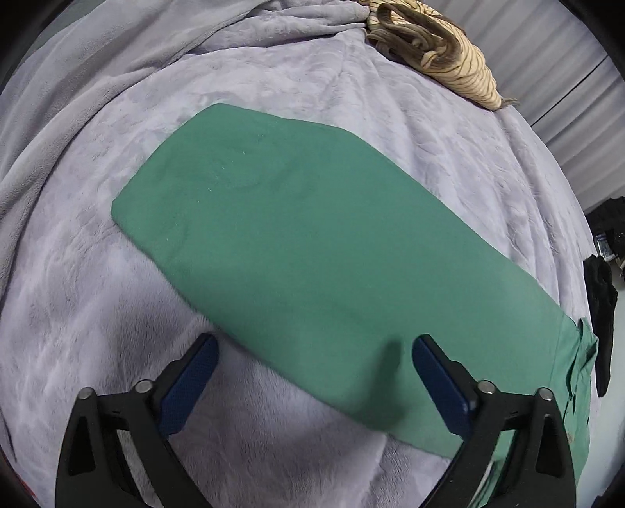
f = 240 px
Input: Tell me if point (287, 356) is nearer to the camera than 0.05 metres.
Output: no
Input: Tell me if point (149, 144) is beyond 0.2 metres from the camera.
Output: no
Input: Which is closest to the camera between point (264, 364) and point (344, 87)? Answer in a sentence.
Output: Weighing point (264, 364) against point (344, 87) for camera distance, the nearer is point (264, 364).
Input: Estimate how far from the lens point (277, 255) is. Answer in a sentence.
Output: Point (277, 255) lies at roughly 0.121 metres from the camera.
Input: How far is point (264, 364) to point (344, 87)? Answer in a sentence.
Output: Point (344, 87) lies at a distance from point (264, 364) of about 0.263 metres.
Input: What is the depth value of point (431, 122)? Answer in a sentence.
Output: The range from the camera to point (431, 122) is 0.247 metres.
Input: What distance separates point (159, 352) from the camera? Answer in a sentence.
Output: Point (159, 352) appears at a camera distance of 0.090 metres.
Input: how far is point (277, 255) from point (159, 352) in real life
Answer in a sentence.
Output: Measured in 3D, the distance from point (159, 352) to point (277, 255) is 0.077 metres.
